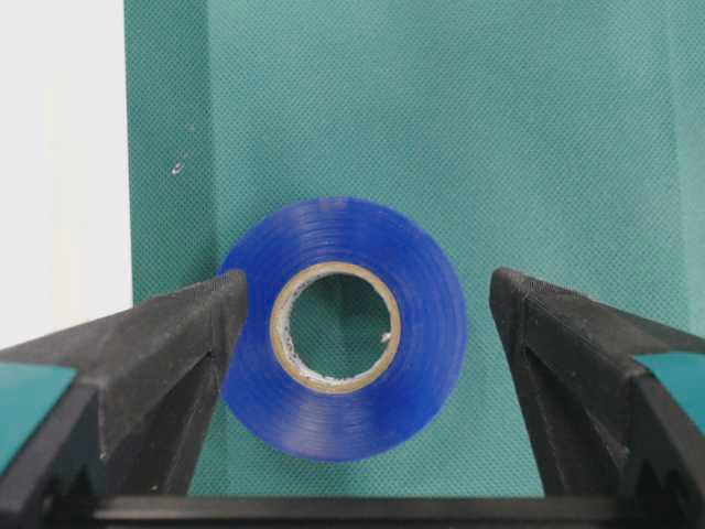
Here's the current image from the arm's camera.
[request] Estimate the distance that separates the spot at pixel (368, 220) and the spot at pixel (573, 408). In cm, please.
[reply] roughly 9 centimeters
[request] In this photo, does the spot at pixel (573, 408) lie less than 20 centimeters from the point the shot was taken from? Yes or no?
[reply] yes
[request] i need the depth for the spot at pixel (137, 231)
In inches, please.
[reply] roughly 9 inches
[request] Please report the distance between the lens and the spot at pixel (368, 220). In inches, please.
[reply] roughly 8 inches
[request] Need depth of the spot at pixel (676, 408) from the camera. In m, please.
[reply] roughly 0.08 meters
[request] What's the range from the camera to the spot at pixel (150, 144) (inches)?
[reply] roughly 9 inches
